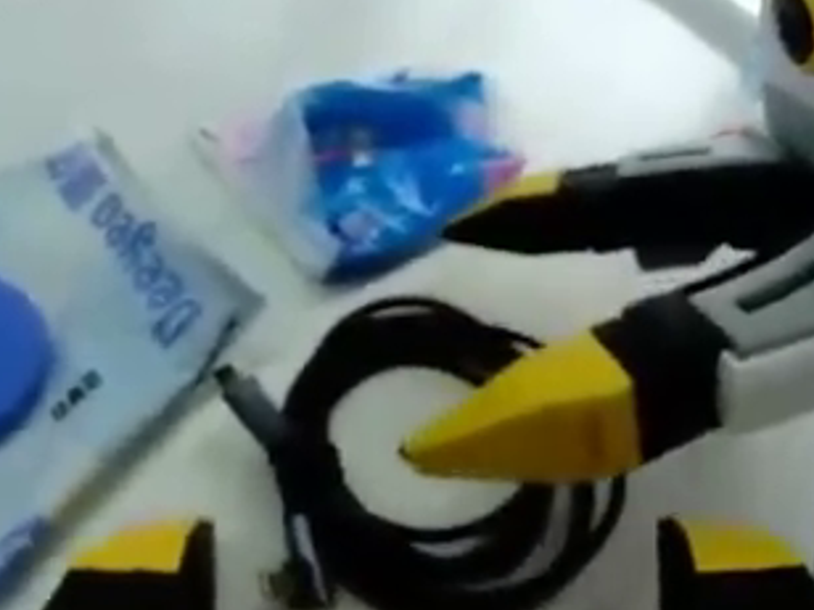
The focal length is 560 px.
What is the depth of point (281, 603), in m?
0.120
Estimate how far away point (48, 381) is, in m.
0.125
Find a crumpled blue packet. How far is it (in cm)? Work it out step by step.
Pixel: (371, 159)
Opposite edges: (327, 82), (428, 247)
Size in the image = √((428 - 327)² + (247 - 82)²) = 193 px
Actual size ≈ 7.6 cm
Depth = focal length · actual size / size in the image = 560 · 7.6 / 193 = 22.1 cm
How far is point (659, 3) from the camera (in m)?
1.932
